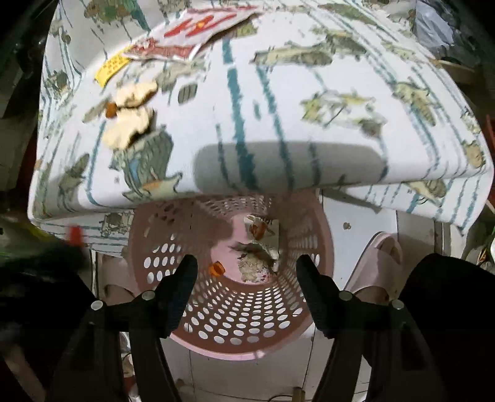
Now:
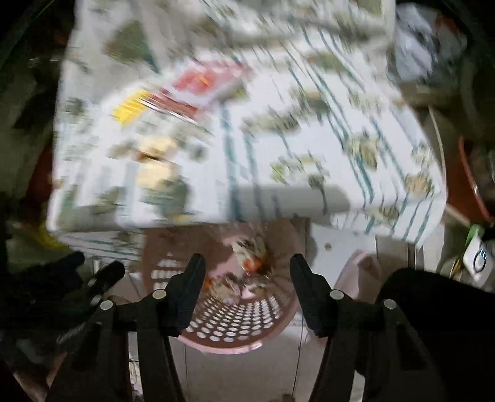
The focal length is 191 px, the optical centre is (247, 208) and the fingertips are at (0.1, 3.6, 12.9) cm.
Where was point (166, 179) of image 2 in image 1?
[141, 133]
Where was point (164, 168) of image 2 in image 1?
[139, 118]
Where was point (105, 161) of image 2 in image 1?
[79, 128]
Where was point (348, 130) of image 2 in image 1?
[392, 73]
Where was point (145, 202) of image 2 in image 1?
[116, 169]
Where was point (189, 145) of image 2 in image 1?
[177, 86]
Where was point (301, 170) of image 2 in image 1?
[347, 110]
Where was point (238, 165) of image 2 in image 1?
[248, 102]
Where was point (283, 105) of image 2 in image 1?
[306, 40]
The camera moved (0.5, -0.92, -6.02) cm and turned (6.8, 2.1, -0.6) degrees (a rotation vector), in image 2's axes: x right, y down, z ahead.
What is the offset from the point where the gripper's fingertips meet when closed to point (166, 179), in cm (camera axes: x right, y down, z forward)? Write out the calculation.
Same point in image 1: (141, 133)
Lens distortion: too large to triangulate
Estimated depth ~ 15.8 cm
Right of the camera ~ -7.2 cm
Down from the camera ~ -2.5 cm
Offset = (right, down, depth) - fingertips = (-7.2, -2.5, 15.8) - (0.1, 3.6, 12.9) = (-7.3, -6.1, 2.9) cm
Between the fingers? no
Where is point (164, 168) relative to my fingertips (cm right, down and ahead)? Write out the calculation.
Same point in image 1: (139, 118)
Lens distortion: too large to triangulate
Estimated depth ~ 16.2 cm
Right of the camera ~ -7.7 cm
Down from the camera ~ -3.7 cm
Offset = (right, down, depth) - fingertips = (-7.7, -3.7, 16.2) - (0.1, 3.6, 12.9) = (-7.8, -7.3, 3.3) cm
Between the fingers? no
